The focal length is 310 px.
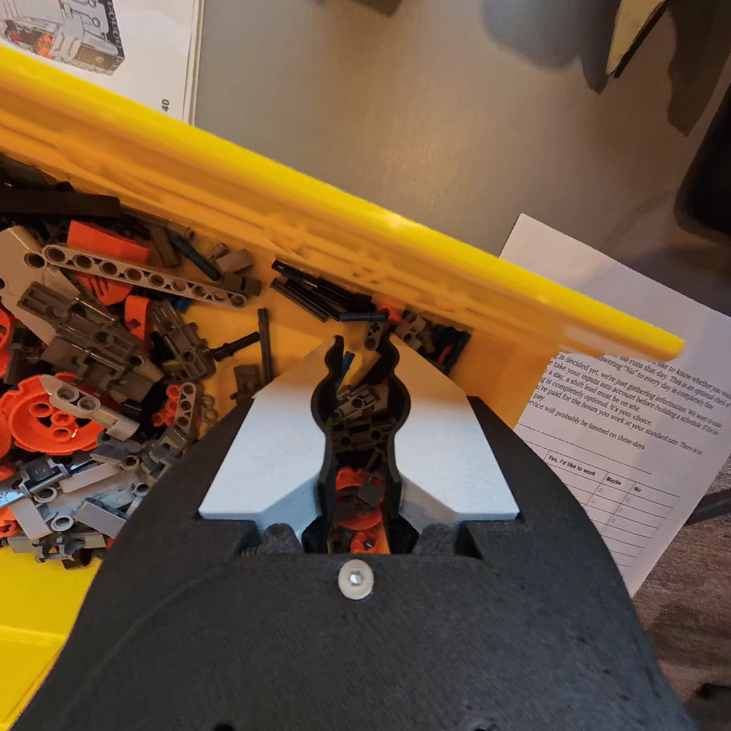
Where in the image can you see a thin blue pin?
(348, 362)

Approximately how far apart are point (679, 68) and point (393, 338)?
0.585ft

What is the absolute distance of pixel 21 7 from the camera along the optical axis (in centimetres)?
11.6

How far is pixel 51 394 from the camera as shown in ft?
0.39

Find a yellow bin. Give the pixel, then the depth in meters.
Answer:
[356,225], 0.054 meters

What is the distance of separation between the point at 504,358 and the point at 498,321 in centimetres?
3.8

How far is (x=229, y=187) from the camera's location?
5.6cm

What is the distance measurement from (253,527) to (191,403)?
10.7cm

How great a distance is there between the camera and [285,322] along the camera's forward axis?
6.08 inches

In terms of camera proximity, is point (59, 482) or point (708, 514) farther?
point (708, 514)

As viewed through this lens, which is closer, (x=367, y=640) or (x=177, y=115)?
(x=367, y=640)

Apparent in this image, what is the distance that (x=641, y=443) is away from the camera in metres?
0.19

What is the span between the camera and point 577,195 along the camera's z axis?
5.90 inches

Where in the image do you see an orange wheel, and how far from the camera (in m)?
(43, 419), 0.137 m

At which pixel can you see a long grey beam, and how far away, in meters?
(142, 275), 0.126 meters

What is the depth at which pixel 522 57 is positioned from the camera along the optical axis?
5.24 inches

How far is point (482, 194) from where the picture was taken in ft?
0.48

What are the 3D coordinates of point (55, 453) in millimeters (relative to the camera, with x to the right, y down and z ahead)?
(-139, 39, 137)

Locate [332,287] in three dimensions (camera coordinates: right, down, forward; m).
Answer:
(-0.016, -0.037, 0.147)

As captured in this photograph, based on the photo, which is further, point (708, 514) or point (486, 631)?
point (708, 514)

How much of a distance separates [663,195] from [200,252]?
22.7cm
